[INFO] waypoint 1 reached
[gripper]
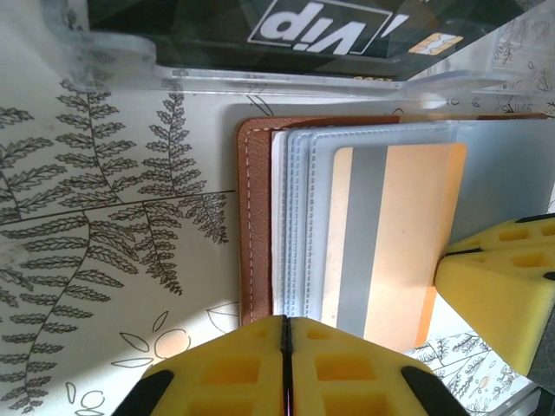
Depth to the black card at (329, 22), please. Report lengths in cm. 6.5 cm
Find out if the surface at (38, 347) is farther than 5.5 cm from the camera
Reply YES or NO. YES
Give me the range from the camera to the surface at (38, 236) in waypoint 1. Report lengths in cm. 7.6 cm
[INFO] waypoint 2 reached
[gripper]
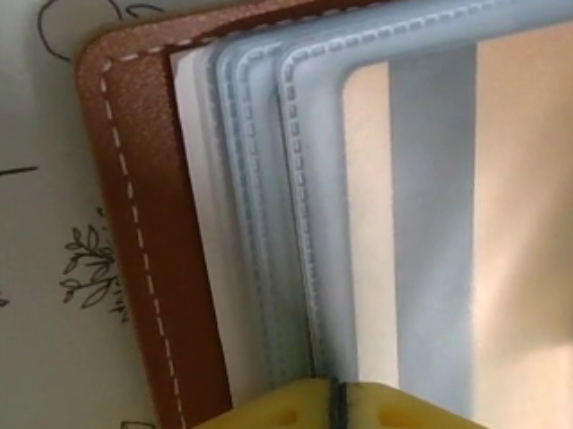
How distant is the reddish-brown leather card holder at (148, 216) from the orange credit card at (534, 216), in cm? 5.5 cm
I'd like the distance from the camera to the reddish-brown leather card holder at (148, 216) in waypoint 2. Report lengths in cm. 7.8 cm
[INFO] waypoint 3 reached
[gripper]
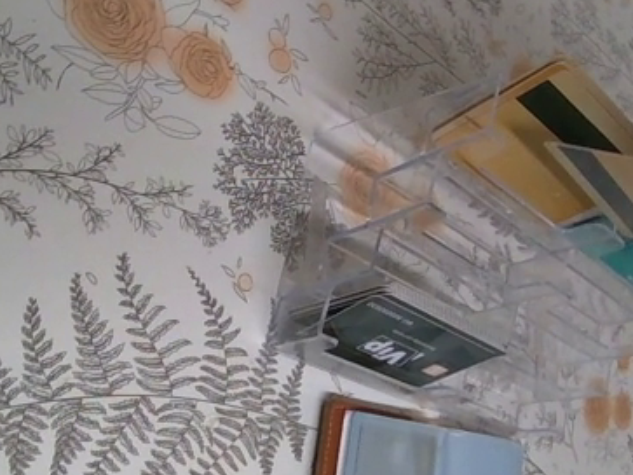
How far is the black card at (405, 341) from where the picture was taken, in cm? 29.1 cm
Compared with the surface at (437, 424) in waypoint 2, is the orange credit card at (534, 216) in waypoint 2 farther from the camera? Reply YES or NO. YES
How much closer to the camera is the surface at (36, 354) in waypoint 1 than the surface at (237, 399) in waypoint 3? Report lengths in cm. 19.0 cm
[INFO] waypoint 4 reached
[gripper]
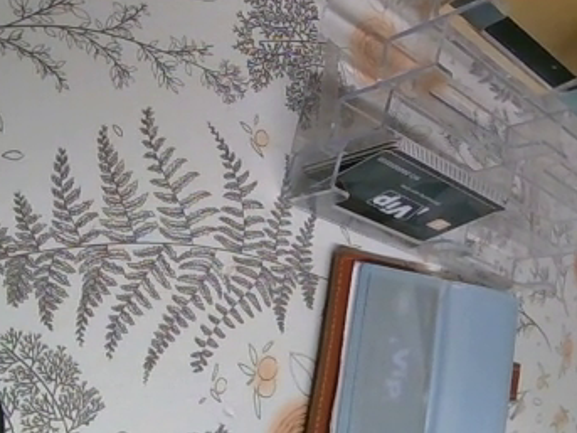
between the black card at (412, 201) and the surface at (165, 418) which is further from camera the black card at (412, 201)
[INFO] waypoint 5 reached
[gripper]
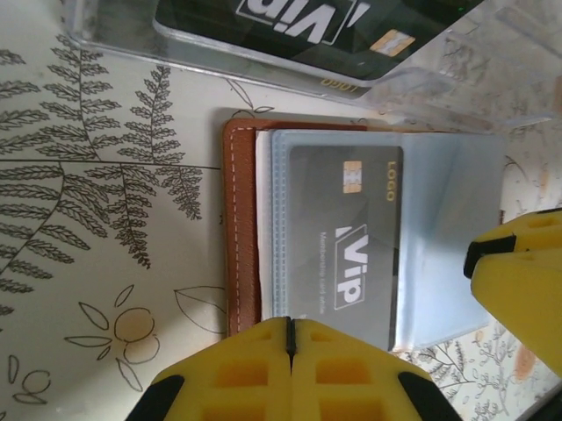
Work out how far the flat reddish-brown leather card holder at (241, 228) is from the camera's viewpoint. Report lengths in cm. 10.3 cm
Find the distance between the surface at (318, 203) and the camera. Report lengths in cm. 11.2 cm
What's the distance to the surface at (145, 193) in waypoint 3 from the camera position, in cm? 25.5 cm
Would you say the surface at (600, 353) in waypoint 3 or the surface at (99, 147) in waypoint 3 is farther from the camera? the surface at (600, 353) in waypoint 3
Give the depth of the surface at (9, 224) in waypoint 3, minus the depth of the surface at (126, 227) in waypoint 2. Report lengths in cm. 14.1 cm
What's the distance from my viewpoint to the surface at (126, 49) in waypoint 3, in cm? 25.6 cm
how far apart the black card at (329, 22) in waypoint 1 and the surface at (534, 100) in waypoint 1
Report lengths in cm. 14.6 cm
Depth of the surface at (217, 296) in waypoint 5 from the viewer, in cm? 10.8 cm
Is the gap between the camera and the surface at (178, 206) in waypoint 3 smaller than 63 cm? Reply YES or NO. YES
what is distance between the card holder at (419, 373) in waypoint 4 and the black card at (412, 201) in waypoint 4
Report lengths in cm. 9.6 cm
